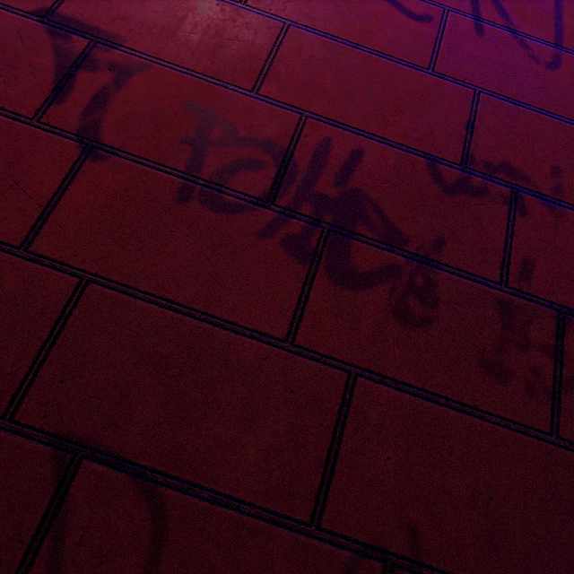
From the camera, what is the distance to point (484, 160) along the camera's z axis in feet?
4.32

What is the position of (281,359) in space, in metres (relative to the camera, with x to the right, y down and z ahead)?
(-0.02, 0.25, 1.00)

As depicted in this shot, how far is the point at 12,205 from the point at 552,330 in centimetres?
210

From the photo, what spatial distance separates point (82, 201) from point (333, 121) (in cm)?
109

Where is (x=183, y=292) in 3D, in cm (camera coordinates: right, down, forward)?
(-37, 2, 103)

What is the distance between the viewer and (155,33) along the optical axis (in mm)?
1329

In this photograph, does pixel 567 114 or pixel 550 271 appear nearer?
pixel 550 271

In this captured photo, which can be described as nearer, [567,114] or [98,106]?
[98,106]

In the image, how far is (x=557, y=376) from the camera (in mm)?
1080

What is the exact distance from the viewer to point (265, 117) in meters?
1.26

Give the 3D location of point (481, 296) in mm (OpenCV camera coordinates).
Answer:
(768, 37, 1136)

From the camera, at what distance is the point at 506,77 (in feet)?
4.82

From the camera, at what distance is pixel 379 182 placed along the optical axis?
123cm

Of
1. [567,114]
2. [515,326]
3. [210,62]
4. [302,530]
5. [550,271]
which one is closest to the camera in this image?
[302,530]

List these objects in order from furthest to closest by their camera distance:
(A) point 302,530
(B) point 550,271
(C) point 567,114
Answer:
(C) point 567,114
(B) point 550,271
(A) point 302,530

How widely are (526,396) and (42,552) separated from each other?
1.61m

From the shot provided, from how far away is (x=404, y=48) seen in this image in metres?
1.46

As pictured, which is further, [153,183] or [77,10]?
[77,10]

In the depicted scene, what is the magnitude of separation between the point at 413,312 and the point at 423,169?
2.14ft

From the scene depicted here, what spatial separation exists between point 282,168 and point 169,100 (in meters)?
0.57

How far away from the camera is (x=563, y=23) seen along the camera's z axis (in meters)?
1.63

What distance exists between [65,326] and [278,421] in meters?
0.78

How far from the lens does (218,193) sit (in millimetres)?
1146
